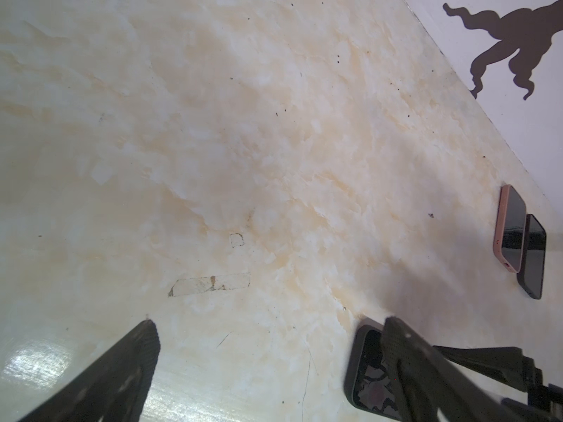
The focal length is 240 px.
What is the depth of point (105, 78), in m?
0.19
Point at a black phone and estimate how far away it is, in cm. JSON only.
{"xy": [368, 390], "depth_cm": 24.7}
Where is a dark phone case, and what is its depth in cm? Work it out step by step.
Pixel: (530, 220)
Edge pixels: (528, 294), (535, 217)
Size in the image = sqrt((535 - 528)^2 + (294 - 217)^2) = 77 px
Physical size: about 15.5 cm
Depth = focal length * physical size / size in the image = 240 * 15.5 / 77 = 48.3 cm
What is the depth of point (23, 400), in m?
0.14
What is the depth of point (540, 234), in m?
0.49
